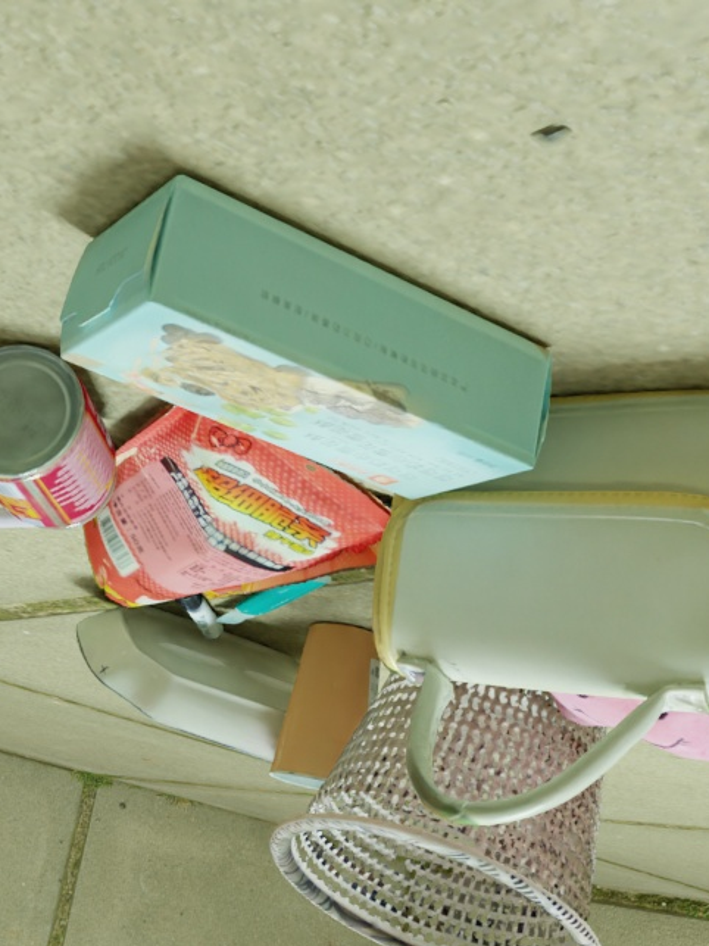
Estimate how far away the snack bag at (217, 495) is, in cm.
70.6
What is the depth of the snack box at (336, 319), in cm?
50.4
